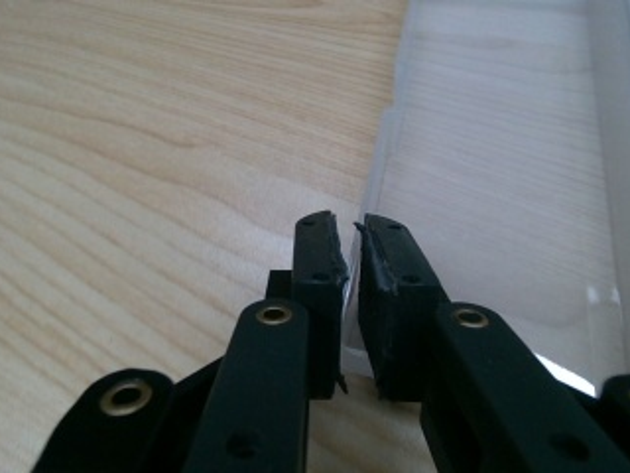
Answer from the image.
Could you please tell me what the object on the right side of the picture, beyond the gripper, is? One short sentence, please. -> It is a clear plastic tray or case with raised edges.
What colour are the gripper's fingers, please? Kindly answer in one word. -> Black
depth of pixel (605, 64)
Measure in metres. -> 0.158 m
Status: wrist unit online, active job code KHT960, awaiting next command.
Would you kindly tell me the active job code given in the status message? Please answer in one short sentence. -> The active job code is KHT960.
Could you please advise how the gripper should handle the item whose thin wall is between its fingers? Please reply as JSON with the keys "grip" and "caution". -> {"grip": "Close the fingers gently on the thin side wall and lift slowly.", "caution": "Avoid squeezing hard, as the wall could bend or crack."}
Where along the depth axis is the box at (508, 148), counting from the camera, in metres? -> 0.141 m
